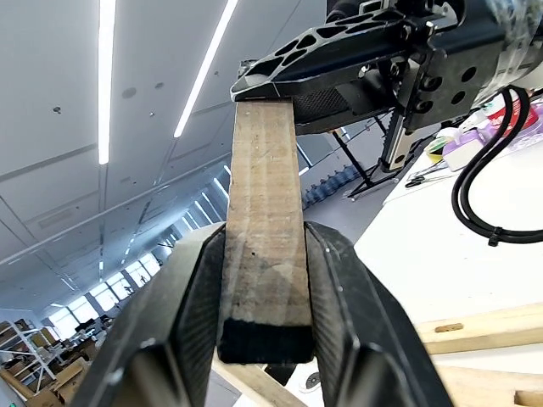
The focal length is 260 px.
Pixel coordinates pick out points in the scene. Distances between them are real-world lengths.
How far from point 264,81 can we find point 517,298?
1.264 ft

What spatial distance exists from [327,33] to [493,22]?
0.252 ft

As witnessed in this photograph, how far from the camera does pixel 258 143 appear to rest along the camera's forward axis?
0.121 m

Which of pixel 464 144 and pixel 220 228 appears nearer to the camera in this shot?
pixel 220 228

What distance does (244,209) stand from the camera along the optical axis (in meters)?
0.100

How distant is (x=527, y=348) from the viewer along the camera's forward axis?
25.3cm

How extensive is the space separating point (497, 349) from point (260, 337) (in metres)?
0.328

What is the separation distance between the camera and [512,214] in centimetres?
44.9

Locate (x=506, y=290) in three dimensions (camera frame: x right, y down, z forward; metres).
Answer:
(0.298, 0.094, 0.325)

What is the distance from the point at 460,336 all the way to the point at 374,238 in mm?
429

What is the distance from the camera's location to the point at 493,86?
0.139m

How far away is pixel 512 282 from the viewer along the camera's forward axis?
0.329m

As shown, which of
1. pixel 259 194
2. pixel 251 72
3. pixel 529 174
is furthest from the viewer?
pixel 529 174

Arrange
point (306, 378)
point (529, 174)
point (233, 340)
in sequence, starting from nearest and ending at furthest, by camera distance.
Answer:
point (233, 340), point (306, 378), point (529, 174)

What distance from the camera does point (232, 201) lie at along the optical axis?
102 mm

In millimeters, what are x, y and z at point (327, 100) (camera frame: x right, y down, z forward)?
(32, -66, 145)

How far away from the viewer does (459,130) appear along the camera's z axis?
811mm

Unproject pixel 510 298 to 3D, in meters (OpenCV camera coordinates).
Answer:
(0.292, 0.099, 0.312)

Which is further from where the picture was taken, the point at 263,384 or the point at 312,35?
the point at 263,384

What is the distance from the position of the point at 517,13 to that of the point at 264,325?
18.1 centimetres

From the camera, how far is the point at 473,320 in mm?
307

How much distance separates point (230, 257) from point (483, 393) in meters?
0.272

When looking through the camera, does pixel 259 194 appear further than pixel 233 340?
Yes
